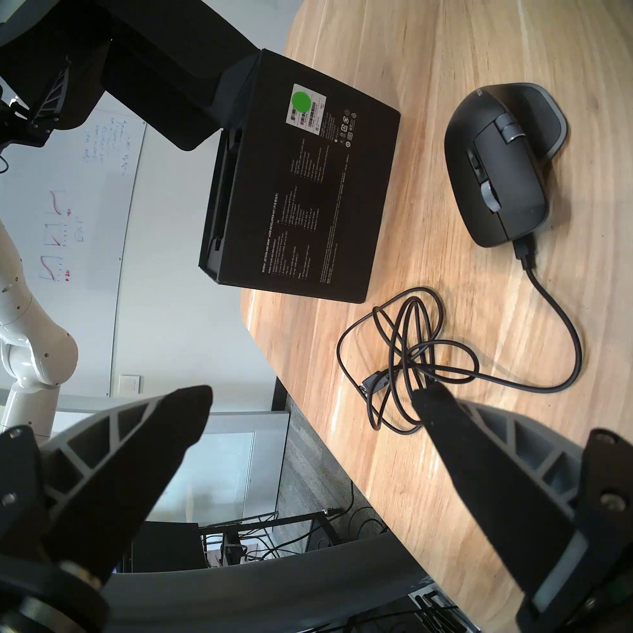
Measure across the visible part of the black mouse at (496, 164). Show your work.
Physical size ≈ 6.6 cm
Edge pixels: (448, 173), (553, 155)
Size in pixels = √((553 - 448)² + (173 - 155)²) = 107 px
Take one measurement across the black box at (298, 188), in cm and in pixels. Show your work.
Physical size ≈ 20.7 cm
Edge pixels: (278, 291), (321, 73)
Size in pixels = √((321 - 278)² + (291 - 73)²) = 222 px
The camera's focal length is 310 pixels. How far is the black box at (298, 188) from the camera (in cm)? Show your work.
Distance = focal length · physical size / size in pixels = 310 · 20.7 / 222 = 28.9 cm
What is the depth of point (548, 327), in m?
0.164
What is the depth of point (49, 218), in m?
1.601
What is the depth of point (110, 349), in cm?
184.1
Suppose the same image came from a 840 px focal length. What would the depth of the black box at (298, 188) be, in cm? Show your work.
Distance = focal length · physical size / size in pixels = 840 · 20.7 / 222 = 78.3 cm
